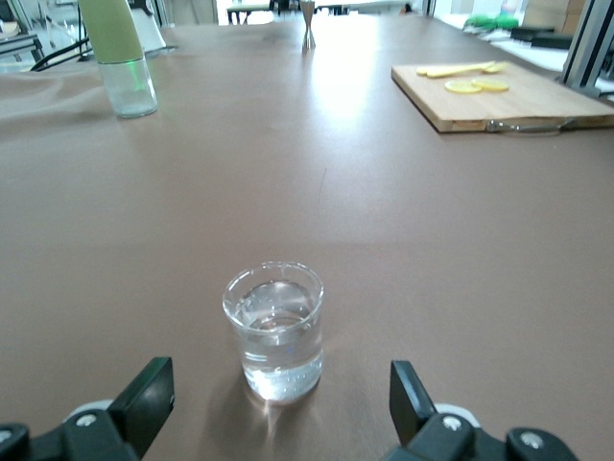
Measured end to end, the cup at [271, 302] is approximately 7cm.
